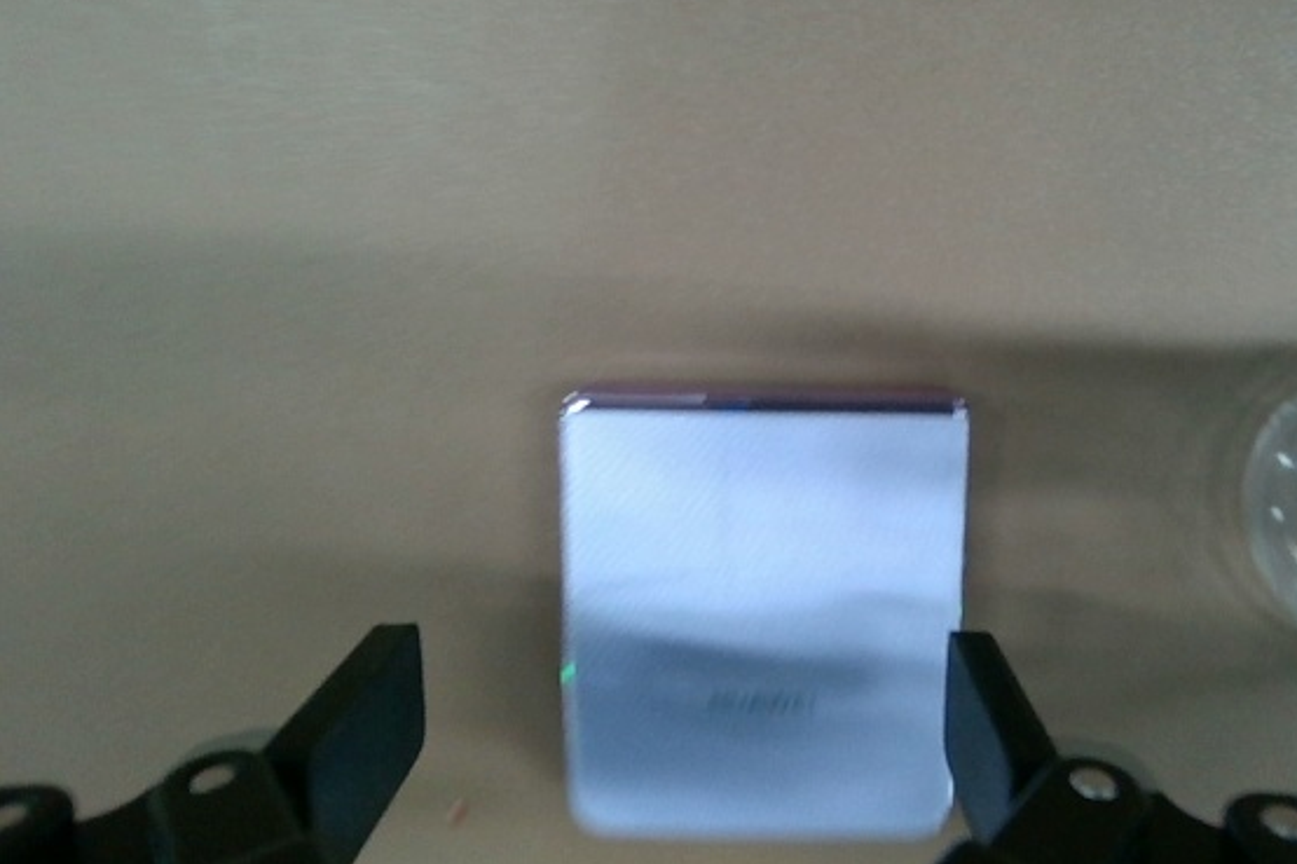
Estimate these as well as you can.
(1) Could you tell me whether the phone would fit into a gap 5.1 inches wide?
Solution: Yes.
